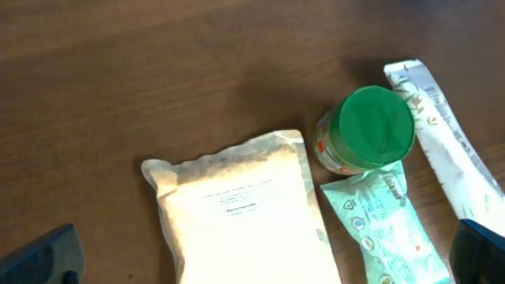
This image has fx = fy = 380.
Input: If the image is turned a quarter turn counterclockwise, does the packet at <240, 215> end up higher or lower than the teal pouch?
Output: lower
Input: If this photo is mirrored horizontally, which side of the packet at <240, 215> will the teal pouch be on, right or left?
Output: left
